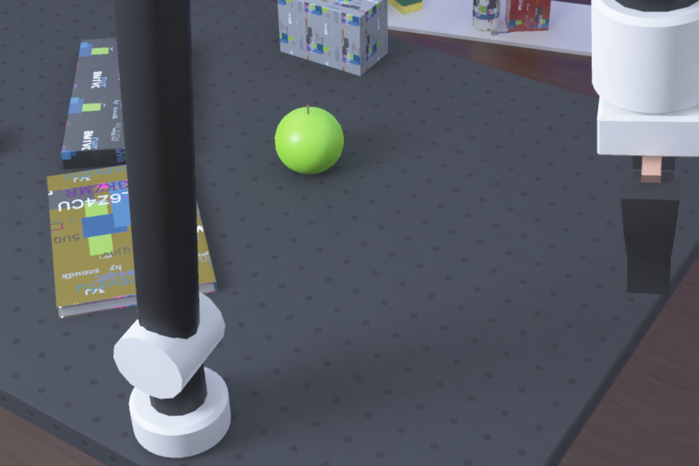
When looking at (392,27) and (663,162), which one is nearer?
(663,162)

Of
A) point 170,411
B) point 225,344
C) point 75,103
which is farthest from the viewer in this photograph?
point 75,103

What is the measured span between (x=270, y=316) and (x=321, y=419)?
5.55 inches

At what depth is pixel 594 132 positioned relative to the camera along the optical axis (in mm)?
1358

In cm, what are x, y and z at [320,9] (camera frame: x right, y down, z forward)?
(-3.6, -27.1, 144.2)

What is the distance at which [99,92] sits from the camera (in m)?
1.40

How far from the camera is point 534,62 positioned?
283.8 centimetres

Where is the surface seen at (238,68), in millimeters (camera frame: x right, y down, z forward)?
(-139, -206, 1487)

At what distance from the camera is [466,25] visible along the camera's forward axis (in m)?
2.97

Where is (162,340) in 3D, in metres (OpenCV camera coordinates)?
(-0.144, 0.083, 0.918)

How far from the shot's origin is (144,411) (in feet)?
3.22

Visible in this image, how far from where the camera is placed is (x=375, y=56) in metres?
1.48

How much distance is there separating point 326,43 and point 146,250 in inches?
25.94

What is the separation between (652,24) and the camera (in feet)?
1.88

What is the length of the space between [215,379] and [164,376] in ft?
0.28

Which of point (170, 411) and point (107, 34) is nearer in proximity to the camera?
point (170, 411)

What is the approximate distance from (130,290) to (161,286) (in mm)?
258

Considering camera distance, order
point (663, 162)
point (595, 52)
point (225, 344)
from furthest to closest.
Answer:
point (225, 344) → point (663, 162) → point (595, 52)

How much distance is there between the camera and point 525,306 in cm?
112.7

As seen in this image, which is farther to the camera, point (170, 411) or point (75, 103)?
point (75, 103)

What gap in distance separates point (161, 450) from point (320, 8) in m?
0.66

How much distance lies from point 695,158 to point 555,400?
0.42 m

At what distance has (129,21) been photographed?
0.74 metres
